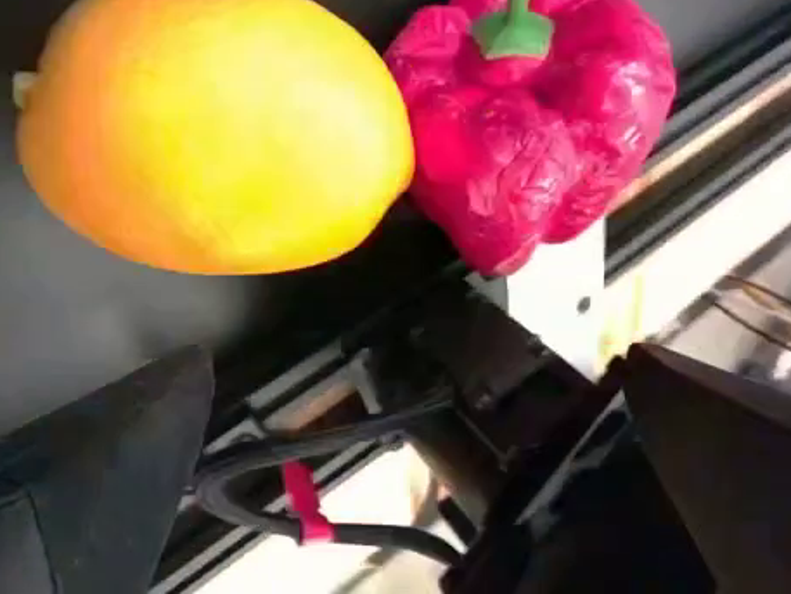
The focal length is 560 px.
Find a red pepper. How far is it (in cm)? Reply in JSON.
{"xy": [530, 99], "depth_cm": 14.2}
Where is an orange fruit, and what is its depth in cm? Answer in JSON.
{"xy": [213, 123], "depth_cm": 10.3}
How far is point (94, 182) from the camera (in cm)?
10.6
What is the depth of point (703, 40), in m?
0.251
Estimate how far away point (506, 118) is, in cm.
13.8
